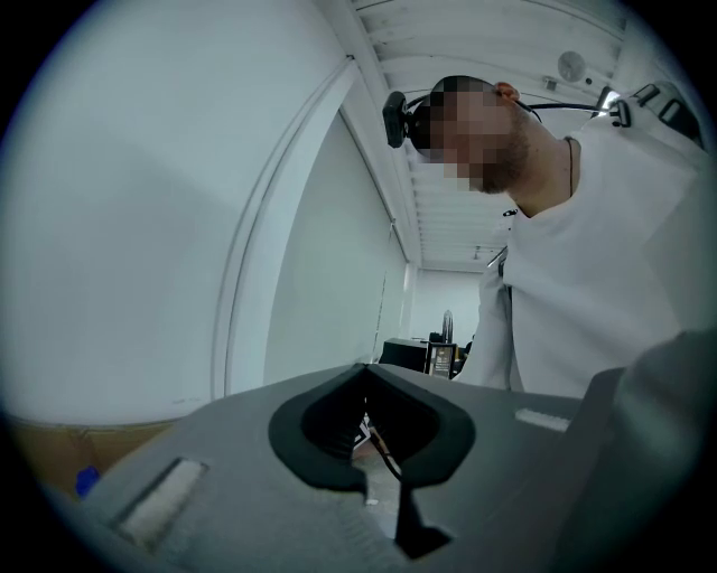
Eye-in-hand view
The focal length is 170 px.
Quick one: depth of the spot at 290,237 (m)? 0.71 m
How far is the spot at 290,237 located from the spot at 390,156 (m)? 1.34 m
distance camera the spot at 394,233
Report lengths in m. 2.72 m
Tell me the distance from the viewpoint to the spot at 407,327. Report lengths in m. 3.83 m
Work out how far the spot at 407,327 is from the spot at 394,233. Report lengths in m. 2.24 m
